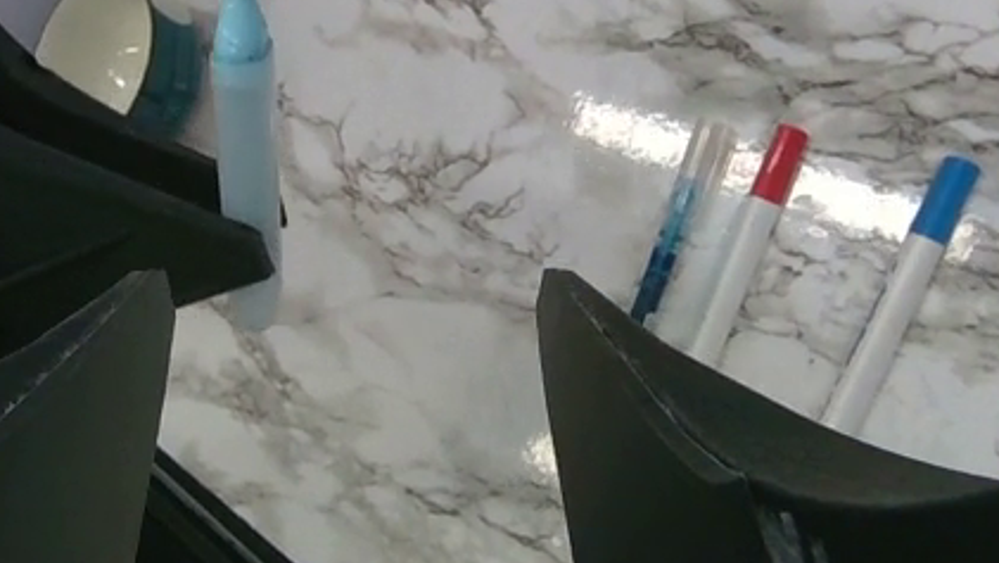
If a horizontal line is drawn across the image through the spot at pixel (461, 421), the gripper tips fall above it.
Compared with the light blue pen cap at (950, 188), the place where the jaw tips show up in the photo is lower.
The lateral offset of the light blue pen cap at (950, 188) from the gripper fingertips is 0.202 m right.
